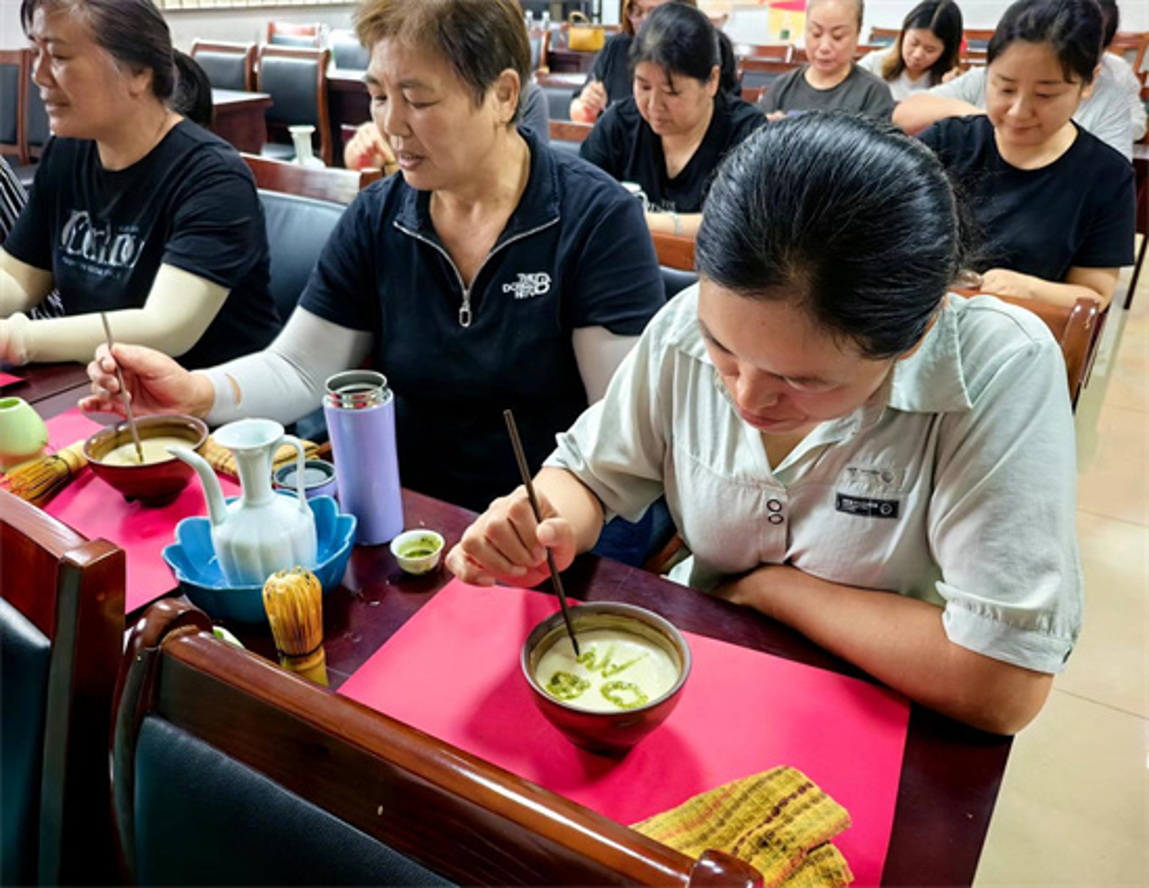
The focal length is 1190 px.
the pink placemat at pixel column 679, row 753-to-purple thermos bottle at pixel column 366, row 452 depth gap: 7.8 in.
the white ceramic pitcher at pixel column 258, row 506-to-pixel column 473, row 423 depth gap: 17.8 in.
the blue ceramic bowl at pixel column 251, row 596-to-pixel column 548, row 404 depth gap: 18.2 in.
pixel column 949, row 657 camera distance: 36.5 in.
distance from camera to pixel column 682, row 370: 43.7 in.
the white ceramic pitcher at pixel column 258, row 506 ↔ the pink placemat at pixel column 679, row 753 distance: 16.0 in.
